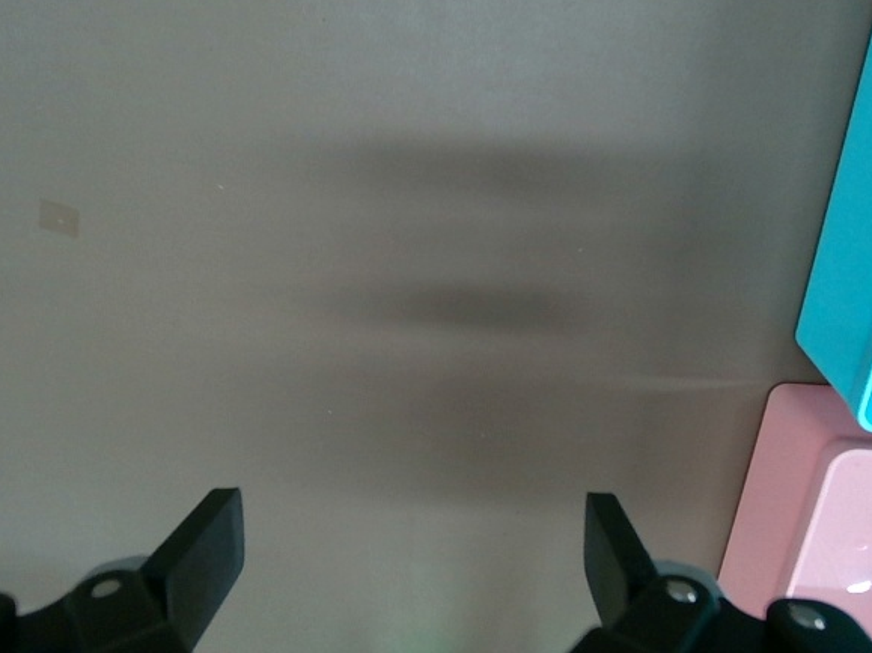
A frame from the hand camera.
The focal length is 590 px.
### Up or down from the gripper's aim in the wrist cam: how far to the blue bin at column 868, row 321?
2.3 centimeters up

### How far left/right must the TCP travel to sit in line with the blue bin?
25.6 centimeters to the right

### How far does the hand have to reach forward to get level with the blue bin?
~18.0 centimeters

